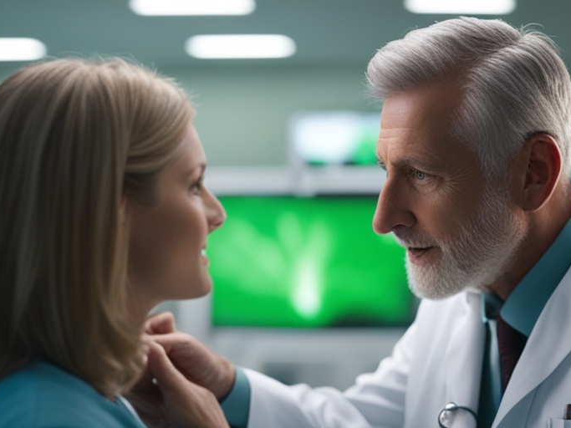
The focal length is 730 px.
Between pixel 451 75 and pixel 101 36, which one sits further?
pixel 101 36

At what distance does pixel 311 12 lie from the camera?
236cm

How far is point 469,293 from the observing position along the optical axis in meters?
1.38

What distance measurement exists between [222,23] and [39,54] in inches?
33.7

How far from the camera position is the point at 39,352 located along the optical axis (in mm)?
805

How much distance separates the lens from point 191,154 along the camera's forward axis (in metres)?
0.92

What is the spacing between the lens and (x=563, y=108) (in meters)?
1.26

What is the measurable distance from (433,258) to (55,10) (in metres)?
1.61

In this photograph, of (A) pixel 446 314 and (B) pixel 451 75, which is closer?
(B) pixel 451 75

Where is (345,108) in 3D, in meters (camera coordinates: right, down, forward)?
(0.27, -0.47, 3.23)

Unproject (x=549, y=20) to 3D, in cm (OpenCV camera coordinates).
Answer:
(91, -67, 253)

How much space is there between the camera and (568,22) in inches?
99.9

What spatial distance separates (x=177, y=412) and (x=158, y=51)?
6.96 feet

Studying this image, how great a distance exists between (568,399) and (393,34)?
177 centimetres

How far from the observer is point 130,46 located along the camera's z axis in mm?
2807

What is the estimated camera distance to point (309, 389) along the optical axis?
1441mm

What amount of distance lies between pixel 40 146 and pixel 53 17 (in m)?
1.79

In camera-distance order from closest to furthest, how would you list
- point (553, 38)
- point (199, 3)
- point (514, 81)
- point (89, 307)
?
point (89, 307) < point (514, 81) < point (199, 3) < point (553, 38)

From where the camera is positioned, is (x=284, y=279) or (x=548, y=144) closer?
(x=548, y=144)

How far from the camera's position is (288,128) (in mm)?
3245

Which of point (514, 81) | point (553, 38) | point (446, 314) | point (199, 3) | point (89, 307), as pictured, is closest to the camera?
point (89, 307)

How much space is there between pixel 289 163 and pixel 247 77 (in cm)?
68

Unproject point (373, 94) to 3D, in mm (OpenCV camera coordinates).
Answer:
(162, -222, 1350)
